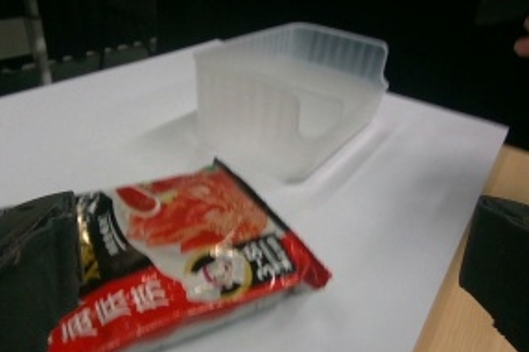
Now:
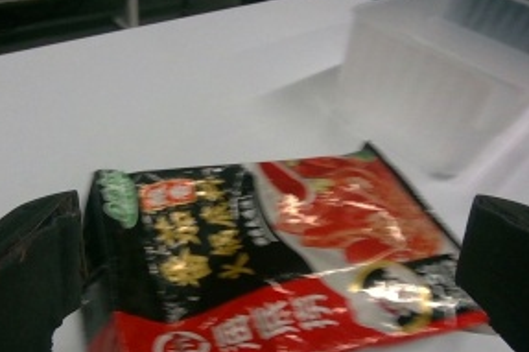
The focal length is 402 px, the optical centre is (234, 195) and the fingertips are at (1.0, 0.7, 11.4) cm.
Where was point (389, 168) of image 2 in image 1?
[233, 176]
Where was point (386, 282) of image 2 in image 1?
[214, 263]
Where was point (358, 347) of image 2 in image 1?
[184, 318]
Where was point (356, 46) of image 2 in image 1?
[202, 84]
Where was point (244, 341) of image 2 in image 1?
[84, 331]
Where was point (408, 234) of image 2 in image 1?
[237, 223]
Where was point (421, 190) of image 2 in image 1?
[259, 189]
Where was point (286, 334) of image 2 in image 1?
[121, 318]
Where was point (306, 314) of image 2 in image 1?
[141, 299]
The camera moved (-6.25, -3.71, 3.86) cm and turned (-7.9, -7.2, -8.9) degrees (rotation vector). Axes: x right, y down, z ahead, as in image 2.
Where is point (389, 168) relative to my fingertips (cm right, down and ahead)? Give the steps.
In image 1: (233, 176)
Lens distortion: small
With the camera's turn undone = (233, 176) rotated by (7.9, 7.2, 8.9) degrees = (291, 124)
Shift in x = 291 − 389 = -98 px
Pixels from centre = 291 − 234 = 57 px
Depth = (focal length × move right − pixels from centre × move ahead) / shift = (402 × (-6.25) − 57 × 3.86) / (-98) = (-2512.5 − 220.02) / (-98) = -2732.52 / (-98) = 27.9 cm
Right of the camera = (x − centre x) × depth / focal length = (389 − 234) × 27.9 / 402 = 10.8 cm
Down from the camera = (y − centre y) × depth / focal length = (168 − 195) × 27.9 / 402 = -1.9 cm
From the fingertips = (right, down, depth) − fingertips = (10.8, -1.9, 27.9) − (1.0, 0.7, 11.4) = (9.8, -2.6, 16.5) cm
Would the fingertips close on that exact spot? no
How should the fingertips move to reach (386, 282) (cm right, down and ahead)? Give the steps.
In image 1: (214, 263)
Lens distortion: small
With the camera's turn undone = (214, 263) rotated by (7.9, 7.2, 8.9) degrees = (259, 207)
Shift in x = 259 − 386 = -127 px
Pixels from centre = 259 − 234 = 25 px
Depth = (focal length × move right − pixels from centre × move ahead) / shift = (402 × (-6.25) − 25 × 3.86) / (-127) = (-2512.5 − 96.5) / (-127) = -2609 / (-127) = 20.5 cm
Right of the camera = (x − centre x) × depth / focal length = (386 − 234) × 20.5 / 402 = 7.8 cm
Down from the camera = (y − centre y) × depth / focal length = (282 − 195) × 20.5 / 402 = 4.4 cm
From the fingertips = (right, down, depth) − fingertips = (7.8, 4.4, 20.5) − (1.0, 0.7, 11.4) = (6.8, 3.7, 9.1) cm
Would the fingertips close on that exact spot? no
